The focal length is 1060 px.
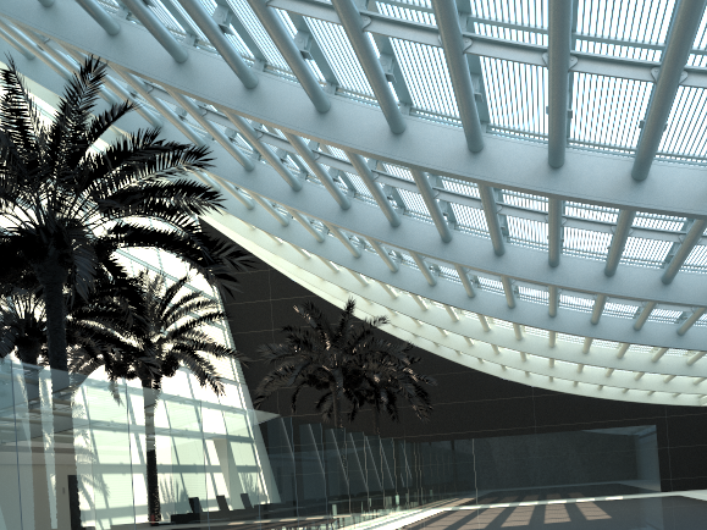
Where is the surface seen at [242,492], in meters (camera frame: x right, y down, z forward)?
(-1.86, 3.75, 17.39)

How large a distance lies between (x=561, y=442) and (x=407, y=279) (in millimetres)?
18183

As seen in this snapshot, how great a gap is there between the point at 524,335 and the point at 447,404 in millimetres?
13195

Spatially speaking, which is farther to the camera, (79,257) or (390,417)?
(390,417)

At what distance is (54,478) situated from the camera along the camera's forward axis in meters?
10.9

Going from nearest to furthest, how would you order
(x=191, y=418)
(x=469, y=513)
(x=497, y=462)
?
(x=191, y=418), (x=469, y=513), (x=497, y=462)

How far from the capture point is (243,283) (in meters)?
45.6

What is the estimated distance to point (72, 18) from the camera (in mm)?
14136

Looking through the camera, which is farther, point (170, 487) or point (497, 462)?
point (497, 462)

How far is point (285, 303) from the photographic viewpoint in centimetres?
4516

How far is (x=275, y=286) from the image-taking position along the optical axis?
4537 cm

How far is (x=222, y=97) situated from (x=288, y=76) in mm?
841

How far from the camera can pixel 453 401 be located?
43115 mm

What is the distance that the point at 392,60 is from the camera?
39.0 feet

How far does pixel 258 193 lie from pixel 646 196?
8928mm

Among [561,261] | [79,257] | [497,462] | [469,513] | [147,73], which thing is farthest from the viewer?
[497,462]

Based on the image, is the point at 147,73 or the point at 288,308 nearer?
the point at 147,73

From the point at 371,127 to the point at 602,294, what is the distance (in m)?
7.04

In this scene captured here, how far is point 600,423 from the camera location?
4188 cm

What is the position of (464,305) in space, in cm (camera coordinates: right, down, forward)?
(257, 95, 2483)

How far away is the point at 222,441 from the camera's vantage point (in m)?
16.7

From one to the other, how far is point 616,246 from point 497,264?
3070 millimetres

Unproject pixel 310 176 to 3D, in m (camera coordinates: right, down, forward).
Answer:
(-0.76, -1.55, 19.82)
